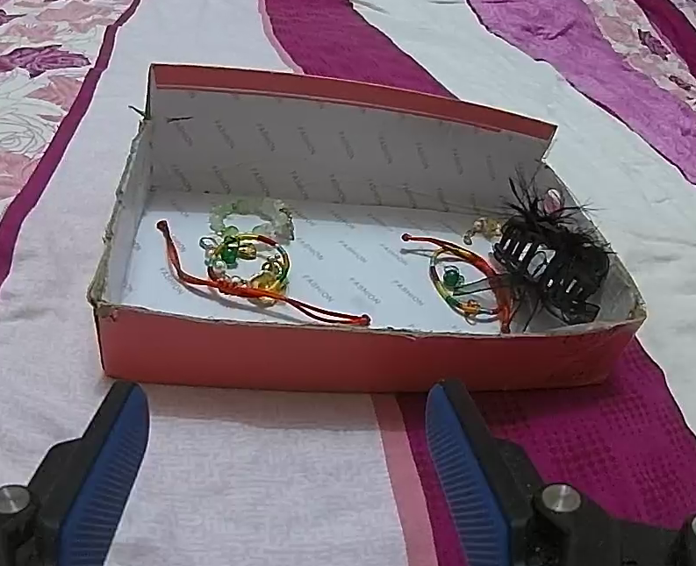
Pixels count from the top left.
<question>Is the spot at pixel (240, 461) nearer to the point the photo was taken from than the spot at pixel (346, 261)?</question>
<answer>yes</answer>
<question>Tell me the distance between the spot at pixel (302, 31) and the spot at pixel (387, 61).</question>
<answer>roughly 5.6in</answer>
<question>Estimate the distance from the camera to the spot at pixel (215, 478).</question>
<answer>roughly 7.7in</answer>
